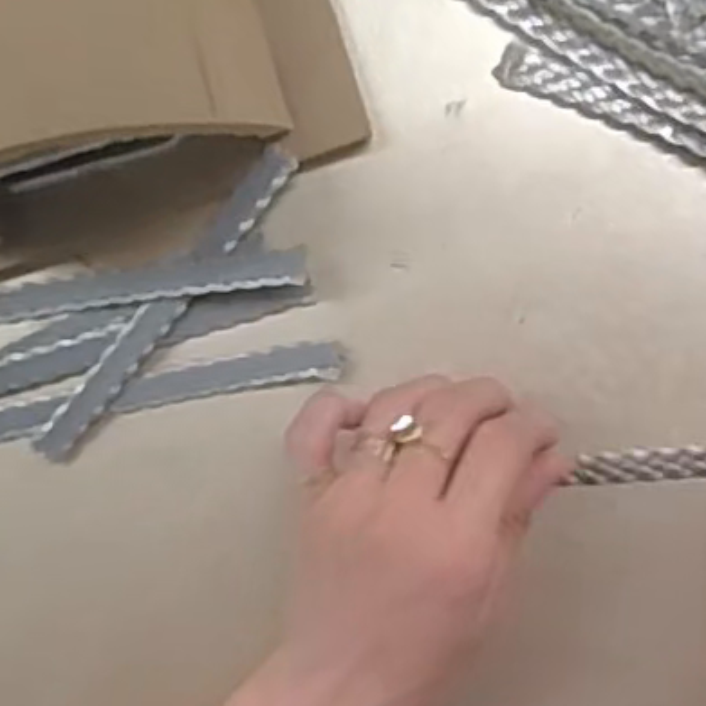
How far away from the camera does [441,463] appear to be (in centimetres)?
32.7

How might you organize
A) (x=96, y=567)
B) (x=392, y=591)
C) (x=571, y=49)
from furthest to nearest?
(x=96, y=567) → (x=571, y=49) → (x=392, y=591)

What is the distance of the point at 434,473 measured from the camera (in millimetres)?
327

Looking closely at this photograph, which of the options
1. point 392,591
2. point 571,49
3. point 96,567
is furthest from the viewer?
point 96,567

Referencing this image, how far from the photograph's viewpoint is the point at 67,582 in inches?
16.10

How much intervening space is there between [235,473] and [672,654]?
16.7 centimetres

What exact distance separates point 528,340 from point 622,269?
0.131ft

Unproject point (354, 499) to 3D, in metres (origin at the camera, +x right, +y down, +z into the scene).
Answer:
(0.001, 0.044, 0.326)

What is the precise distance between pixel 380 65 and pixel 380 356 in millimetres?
101

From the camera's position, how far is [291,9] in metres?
0.363

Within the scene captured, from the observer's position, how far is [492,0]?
36.5 centimetres

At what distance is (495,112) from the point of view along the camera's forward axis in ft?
1.211

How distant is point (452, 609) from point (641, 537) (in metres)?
0.088

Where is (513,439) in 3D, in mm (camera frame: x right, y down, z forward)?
(49, 26, 326)

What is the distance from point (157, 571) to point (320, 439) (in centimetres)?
11.2

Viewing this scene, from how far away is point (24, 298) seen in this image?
0.384 metres

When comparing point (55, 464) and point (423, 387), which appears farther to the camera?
point (55, 464)

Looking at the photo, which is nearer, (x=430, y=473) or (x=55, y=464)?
(x=430, y=473)

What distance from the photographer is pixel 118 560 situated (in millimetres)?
409

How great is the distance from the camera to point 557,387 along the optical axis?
0.374 m

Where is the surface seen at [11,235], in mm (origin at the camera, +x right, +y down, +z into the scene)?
(-119, -41, 378)

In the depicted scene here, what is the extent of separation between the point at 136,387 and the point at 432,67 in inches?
5.99

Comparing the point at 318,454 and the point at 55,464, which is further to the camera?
the point at 55,464
